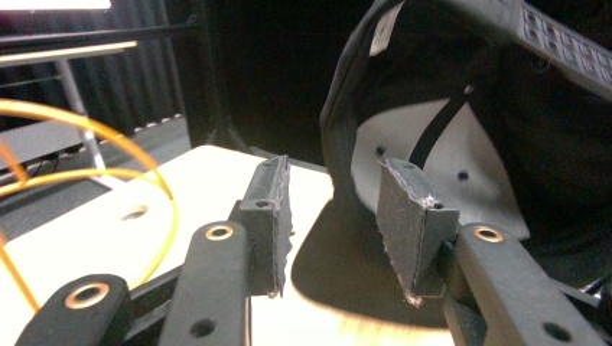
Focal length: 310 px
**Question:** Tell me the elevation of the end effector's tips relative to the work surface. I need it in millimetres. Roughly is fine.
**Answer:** 220 mm

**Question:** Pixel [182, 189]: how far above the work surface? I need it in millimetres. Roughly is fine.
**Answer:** 0 mm

